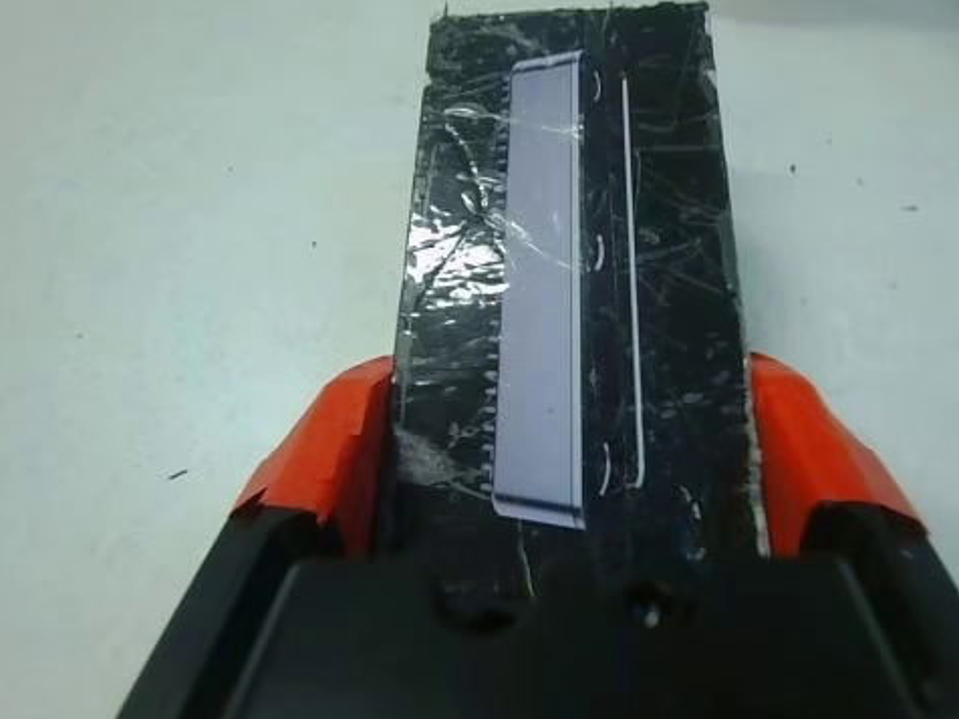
Operator: Hey, how wide's the lid? A rough figure will do. Reply in plain English.
Robot: Around 6 cm across.
Operator: Tell me the distance between the camera and the lid. A rough figure will do. Reply in plain English.
Robot: Roughly 11 cm.
